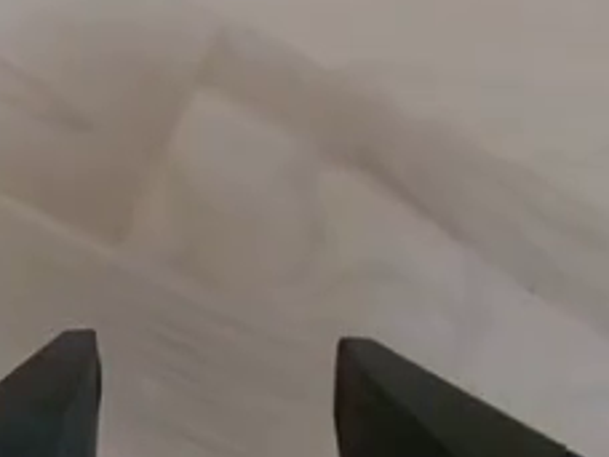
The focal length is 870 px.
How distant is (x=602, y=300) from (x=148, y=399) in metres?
0.090

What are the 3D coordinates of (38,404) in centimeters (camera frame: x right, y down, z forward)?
(-2.5, 1.7, 7.8)

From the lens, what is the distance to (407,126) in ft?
0.547

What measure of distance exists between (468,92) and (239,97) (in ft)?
0.140

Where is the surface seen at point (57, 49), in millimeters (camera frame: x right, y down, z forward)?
(-45, -32, 151)

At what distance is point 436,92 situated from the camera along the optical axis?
16.7 cm

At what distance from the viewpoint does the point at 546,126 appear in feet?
0.565

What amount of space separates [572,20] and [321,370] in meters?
0.080

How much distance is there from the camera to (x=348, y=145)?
6.51 inches

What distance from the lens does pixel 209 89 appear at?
6.22 inches

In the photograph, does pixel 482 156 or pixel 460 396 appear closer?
pixel 460 396

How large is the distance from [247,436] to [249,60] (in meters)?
0.073

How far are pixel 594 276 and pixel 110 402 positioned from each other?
9.7 centimetres

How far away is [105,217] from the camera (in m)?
0.159

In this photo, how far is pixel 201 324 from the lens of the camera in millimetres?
166

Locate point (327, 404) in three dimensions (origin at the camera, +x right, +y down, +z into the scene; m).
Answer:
(0.004, 0.035, 0.175)

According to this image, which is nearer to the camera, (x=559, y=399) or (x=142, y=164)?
(x=142, y=164)

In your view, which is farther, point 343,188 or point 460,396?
point 343,188

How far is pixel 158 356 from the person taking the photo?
166 mm

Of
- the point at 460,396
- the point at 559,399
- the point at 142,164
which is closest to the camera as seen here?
the point at 460,396

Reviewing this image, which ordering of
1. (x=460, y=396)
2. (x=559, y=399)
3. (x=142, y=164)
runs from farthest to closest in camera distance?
(x=559, y=399) > (x=142, y=164) > (x=460, y=396)

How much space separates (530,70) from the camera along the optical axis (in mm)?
170
